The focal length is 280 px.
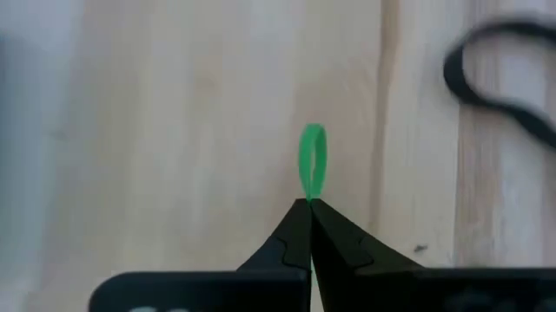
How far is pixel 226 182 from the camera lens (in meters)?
0.159

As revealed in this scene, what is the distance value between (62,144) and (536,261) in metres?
0.274

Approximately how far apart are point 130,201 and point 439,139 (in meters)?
0.178

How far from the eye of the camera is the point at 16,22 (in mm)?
171

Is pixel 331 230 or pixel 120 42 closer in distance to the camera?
pixel 331 230

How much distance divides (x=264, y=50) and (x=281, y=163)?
6.7cm

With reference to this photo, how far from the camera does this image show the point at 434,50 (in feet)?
0.527

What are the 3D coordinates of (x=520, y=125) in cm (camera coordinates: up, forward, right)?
(1.9, 15.6, 13.5)

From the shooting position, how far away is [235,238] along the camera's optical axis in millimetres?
156

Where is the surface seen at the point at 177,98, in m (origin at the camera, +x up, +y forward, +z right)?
(0.035, 0.164, -0.060)

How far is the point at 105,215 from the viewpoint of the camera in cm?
15.9

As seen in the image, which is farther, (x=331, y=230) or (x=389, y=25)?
(x=389, y=25)

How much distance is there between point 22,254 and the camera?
6.26 inches

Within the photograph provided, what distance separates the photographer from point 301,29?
0.164 meters

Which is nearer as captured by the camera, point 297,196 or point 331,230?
point 331,230

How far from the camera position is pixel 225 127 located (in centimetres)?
16.1

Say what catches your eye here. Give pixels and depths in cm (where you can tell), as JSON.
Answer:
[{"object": "green band", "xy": [314, 162]}, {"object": "desk", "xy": [174, 130], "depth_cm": 16.2}]

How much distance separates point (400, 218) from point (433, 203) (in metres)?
0.021
